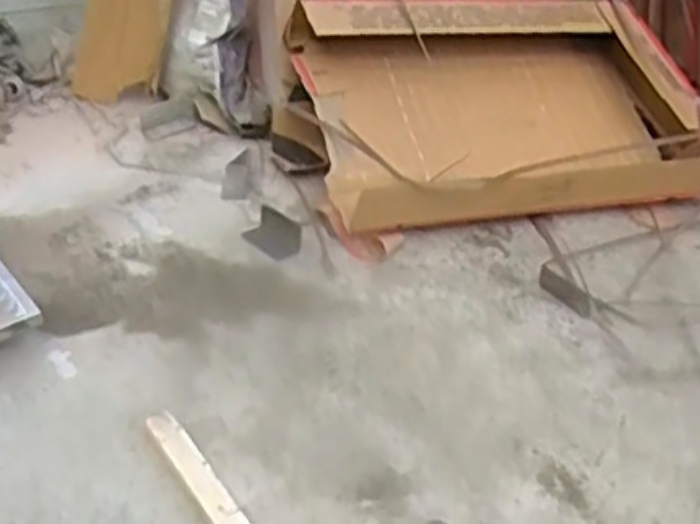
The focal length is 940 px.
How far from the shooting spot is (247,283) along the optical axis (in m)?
1.21

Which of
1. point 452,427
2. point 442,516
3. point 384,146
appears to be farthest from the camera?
point 384,146

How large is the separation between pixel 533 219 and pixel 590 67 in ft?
1.06

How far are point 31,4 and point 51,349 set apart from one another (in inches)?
34.66

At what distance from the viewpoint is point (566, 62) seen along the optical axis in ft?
5.08

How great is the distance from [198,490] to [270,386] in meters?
0.17

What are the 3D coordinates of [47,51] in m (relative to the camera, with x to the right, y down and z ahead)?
(-0.537, -0.375, 1.651)

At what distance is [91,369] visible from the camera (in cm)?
108.8

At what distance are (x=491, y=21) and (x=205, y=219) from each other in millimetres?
540

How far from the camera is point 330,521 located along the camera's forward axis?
0.93 meters

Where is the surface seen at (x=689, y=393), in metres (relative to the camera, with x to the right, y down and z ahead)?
(0.394, 0.153, 1.107)

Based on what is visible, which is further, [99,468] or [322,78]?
[322,78]

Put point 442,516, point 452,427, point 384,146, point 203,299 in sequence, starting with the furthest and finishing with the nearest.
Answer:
point 384,146 → point 203,299 → point 452,427 → point 442,516

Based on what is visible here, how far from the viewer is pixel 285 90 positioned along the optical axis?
1482mm

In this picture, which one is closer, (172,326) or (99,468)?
(99,468)

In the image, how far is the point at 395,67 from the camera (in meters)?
1.46

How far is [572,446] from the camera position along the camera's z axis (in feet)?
3.40

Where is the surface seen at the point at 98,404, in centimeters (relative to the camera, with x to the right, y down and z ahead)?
(-28.2, 16.0, 104.2)

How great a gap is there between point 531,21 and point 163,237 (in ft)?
2.23

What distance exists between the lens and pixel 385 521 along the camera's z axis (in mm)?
932

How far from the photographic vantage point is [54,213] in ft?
4.43

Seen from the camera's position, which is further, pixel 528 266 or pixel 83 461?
pixel 528 266

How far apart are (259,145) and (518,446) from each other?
680mm
